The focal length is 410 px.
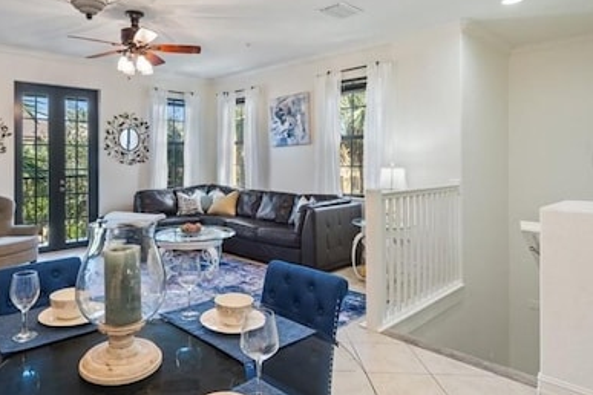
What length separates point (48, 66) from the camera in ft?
16.7

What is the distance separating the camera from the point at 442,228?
4.20 meters

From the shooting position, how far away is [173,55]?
5.38m

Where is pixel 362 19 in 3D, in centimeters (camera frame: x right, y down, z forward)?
(65, -185, 425)

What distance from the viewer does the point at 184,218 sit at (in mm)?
5858

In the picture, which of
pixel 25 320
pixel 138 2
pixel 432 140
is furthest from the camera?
pixel 432 140

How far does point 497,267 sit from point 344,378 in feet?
14.2

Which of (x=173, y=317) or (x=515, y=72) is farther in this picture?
(x=515, y=72)

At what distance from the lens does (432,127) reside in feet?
15.4

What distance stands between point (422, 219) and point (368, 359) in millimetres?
1450

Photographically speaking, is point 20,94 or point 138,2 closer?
point 138,2

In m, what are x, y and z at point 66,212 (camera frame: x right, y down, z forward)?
(-3.34, 0.21, 5.53)

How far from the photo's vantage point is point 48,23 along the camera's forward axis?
3902 mm

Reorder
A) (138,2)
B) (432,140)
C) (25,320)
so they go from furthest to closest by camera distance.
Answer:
1. (432,140)
2. (138,2)
3. (25,320)

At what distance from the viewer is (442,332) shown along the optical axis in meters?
4.25

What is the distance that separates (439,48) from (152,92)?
4.18m

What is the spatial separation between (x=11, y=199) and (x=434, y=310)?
4.97m

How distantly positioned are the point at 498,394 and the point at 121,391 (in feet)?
7.48

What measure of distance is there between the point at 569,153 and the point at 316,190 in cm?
293

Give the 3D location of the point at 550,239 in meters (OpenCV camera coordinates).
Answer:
(1.41, 0.22, 2.58)

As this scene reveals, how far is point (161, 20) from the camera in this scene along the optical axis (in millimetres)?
3959

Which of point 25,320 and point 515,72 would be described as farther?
point 515,72

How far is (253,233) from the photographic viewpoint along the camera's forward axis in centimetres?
529
